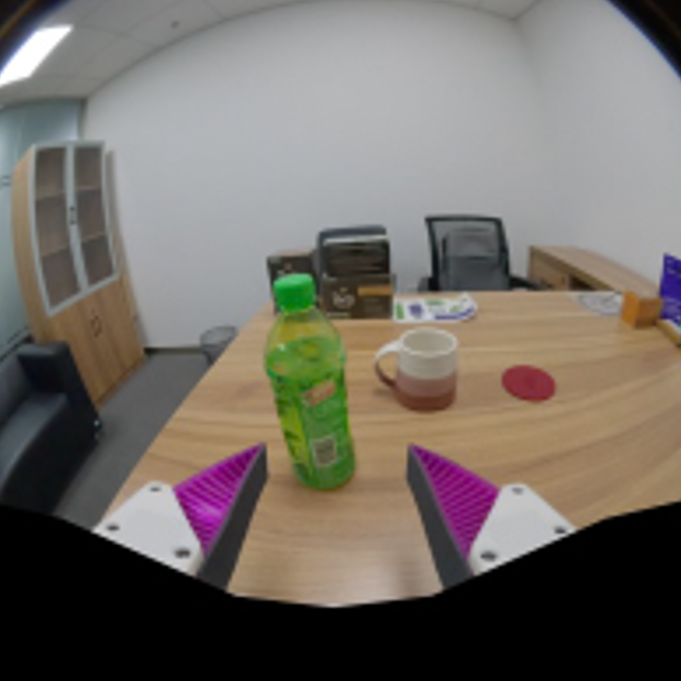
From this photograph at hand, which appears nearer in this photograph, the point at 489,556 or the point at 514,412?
the point at 489,556

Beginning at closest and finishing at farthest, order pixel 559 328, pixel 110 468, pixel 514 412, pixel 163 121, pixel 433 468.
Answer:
pixel 433 468 → pixel 514 412 → pixel 559 328 → pixel 110 468 → pixel 163 121

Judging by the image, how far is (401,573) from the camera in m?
0.182

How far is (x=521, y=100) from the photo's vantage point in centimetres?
118.0

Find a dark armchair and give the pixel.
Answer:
(19, 430)

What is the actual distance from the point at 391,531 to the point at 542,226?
2.040m

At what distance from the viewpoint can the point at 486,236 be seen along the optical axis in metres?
1.242

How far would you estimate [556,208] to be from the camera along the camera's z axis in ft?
4.856

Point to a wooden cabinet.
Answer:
(75, 236)

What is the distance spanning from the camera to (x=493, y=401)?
35.7cm

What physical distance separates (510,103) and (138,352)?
3331mm

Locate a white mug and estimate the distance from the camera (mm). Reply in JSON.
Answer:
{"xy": [419, 366], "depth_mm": 337}

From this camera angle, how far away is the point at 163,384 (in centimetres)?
189.9

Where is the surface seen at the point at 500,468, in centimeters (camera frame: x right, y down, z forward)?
(16.3, 13.2, 26.2)

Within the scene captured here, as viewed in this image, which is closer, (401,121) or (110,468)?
(110,468)

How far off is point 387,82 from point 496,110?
2.260 ft

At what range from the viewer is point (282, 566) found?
0.196 metres

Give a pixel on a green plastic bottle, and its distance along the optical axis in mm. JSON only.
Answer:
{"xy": [310, 387], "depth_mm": 213}

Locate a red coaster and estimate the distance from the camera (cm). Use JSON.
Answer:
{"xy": [531, 384], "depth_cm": 36.9}

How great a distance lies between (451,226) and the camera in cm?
134.9

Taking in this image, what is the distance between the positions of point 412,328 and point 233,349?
0.350 m

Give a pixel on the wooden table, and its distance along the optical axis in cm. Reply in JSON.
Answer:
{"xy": [573, 430], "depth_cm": 27.7}

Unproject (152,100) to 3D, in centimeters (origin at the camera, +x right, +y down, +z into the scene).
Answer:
(-138.2, -175.3, 135.1)
